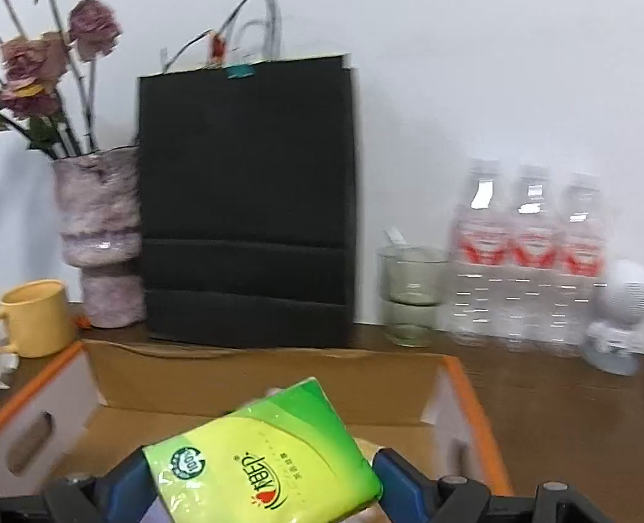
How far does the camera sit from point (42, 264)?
2.359 feet

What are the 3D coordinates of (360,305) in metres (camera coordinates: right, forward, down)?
(0.051, 0.613, 0.058)

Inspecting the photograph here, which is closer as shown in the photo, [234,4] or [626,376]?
[626,376]

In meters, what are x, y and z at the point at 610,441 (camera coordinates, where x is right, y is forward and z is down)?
(0.284, 0.357, 0.155)

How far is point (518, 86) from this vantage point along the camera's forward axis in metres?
0.503

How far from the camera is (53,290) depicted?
557mm

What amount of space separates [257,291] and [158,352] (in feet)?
0.522

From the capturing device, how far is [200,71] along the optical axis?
0.482 meters

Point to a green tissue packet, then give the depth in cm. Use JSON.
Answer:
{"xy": [261, 477], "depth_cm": 11.6}

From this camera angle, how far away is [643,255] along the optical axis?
1.690 feet

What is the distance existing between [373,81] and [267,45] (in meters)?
0.141

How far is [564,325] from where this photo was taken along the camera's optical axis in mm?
528

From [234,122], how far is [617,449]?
50.7cm

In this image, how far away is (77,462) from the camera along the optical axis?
31.5 centimetres

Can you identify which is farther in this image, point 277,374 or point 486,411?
point 486,411

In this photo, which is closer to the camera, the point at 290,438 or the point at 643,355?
the point at 290,438

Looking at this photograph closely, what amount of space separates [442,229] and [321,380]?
28.9cm

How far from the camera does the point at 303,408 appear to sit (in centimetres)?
13.4
